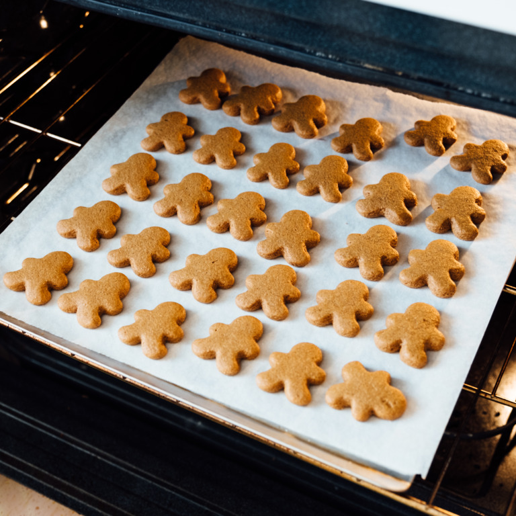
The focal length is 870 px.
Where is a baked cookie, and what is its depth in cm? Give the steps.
Pixel: (366, 394)
Edge pixels: (332, 385), (406, 406)
Apparent size = sqrt((406 - 332)^2 + (406 - 385)^2) = 77 px
Real size: about 6.6 cm
Distance from the camera = focal length * real size / apparent size = 870 * 6.6 / 77 = 74.6 cm
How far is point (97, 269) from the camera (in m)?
0.87
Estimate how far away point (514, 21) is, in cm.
55.1
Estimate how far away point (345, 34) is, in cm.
58.8
